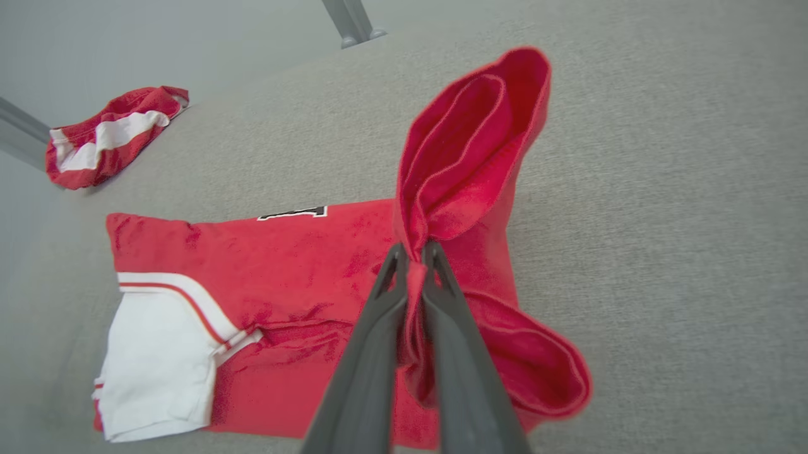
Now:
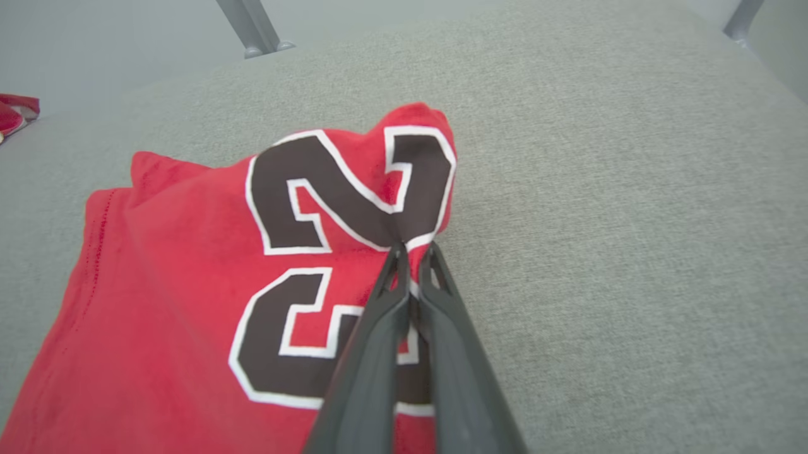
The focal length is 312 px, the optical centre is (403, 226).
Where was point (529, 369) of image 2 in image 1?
[644, 274]
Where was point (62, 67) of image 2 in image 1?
[194, 67]
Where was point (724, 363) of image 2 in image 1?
out of view
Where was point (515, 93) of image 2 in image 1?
[622, 49]
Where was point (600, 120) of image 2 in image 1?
[710, 67]
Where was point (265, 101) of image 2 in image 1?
[387, 76]
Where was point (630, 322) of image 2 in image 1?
[741, 238]
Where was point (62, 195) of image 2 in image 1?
[234, 158]
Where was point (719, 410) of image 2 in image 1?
out of view
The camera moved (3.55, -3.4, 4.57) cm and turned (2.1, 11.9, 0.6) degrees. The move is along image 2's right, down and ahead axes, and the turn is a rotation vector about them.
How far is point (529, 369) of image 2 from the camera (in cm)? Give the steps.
In image 1: (644, 274)
Lens distortion: small
Corrected for the turn = (644, 274) rotated by (-2.1, -11.9, -0.6) degrees = (555, 277)
Disparity in y = 277 - 369 = -92 px
Pixels from centre = 277 - 226 = 51 px
Depth = (focal length * move down - pixels from centre * move ahead) / disparity = (312 * (-3.4) - 51 * 4.57) / (-92) = (-1060.8 - 233.07) / (-92) = -1293.87 / (-92) = 14.1 cm
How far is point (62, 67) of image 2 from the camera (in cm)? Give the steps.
In image 1: (194, 67)
Lens distortion: too large to triangulate
Depth ~ 58.6 cm
